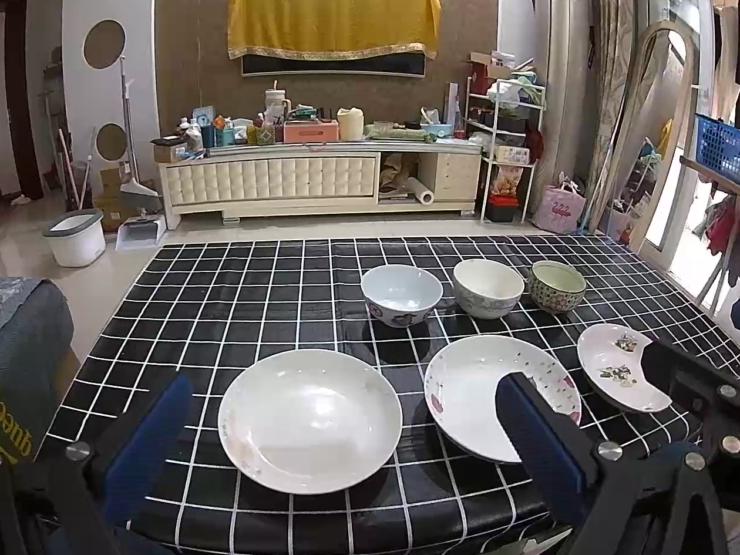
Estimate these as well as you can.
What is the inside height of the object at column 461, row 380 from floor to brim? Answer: 0.029 m
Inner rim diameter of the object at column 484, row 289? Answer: 0.102 m
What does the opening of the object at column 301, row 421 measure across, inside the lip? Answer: 0.163 m
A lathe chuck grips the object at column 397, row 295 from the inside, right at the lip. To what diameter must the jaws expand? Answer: 0.103 m
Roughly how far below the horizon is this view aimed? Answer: 32 degrees
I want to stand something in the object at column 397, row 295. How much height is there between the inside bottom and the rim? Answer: 0.039 m
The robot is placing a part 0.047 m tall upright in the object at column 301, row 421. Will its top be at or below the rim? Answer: no
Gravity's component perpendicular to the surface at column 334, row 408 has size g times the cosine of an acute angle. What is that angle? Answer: 4 degrees
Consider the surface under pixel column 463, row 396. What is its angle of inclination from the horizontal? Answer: 6 degrees
